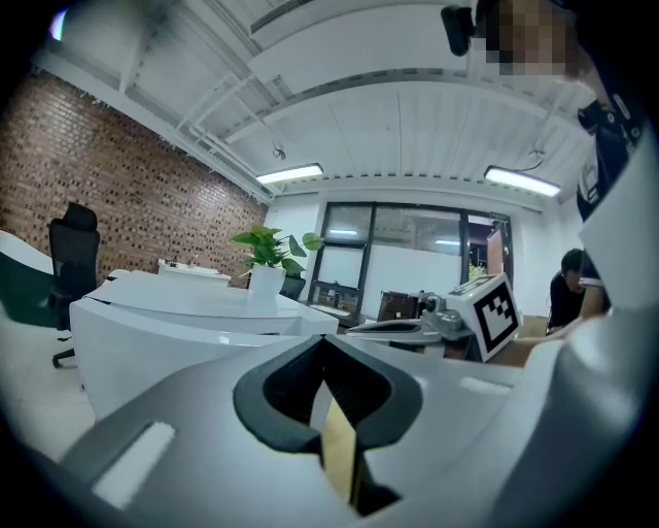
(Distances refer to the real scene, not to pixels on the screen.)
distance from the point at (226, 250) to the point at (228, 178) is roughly 132 centimeters
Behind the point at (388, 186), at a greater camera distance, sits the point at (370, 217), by 45 centimeters.
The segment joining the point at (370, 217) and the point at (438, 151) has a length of 152 centimeters.
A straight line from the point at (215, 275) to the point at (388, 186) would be 309 centimeters long.
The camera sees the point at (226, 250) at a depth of 255 centimeters.
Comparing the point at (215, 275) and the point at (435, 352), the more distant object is the point at (215, 275).
